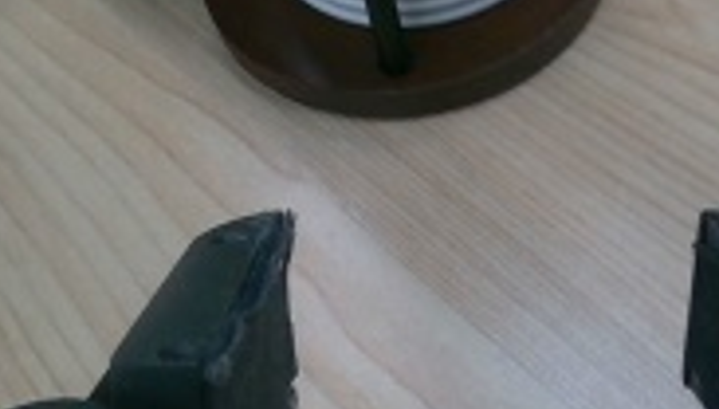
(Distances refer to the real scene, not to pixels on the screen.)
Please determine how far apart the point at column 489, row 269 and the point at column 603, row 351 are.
About 1.2 inches
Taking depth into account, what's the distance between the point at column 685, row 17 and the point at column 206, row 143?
About 4.8 inches
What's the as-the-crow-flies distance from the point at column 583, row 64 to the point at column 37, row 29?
About 5.9 inches
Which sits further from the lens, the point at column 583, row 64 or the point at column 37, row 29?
The point at column 37, row 29
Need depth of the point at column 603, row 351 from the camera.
About 6.5 inches
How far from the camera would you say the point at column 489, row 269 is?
About 7.1 inches
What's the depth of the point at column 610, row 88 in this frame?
About 7.8 inches
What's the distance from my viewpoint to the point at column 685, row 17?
About 8.1 inches
